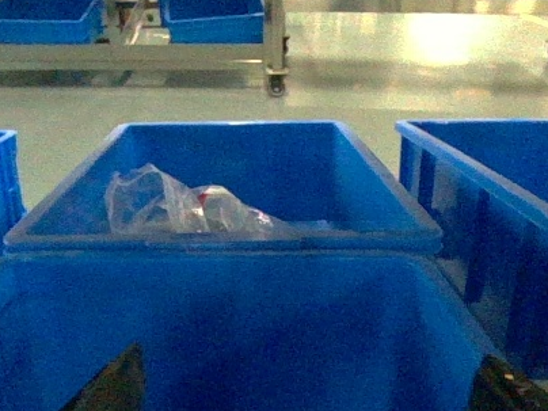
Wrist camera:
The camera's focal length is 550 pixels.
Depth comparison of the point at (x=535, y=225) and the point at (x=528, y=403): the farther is the point at (x=535, y=225).
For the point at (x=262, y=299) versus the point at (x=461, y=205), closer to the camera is the point at (x=262, y=299).
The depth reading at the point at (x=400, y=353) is 0.41 metres.
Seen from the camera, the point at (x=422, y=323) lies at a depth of 0.37 metres.
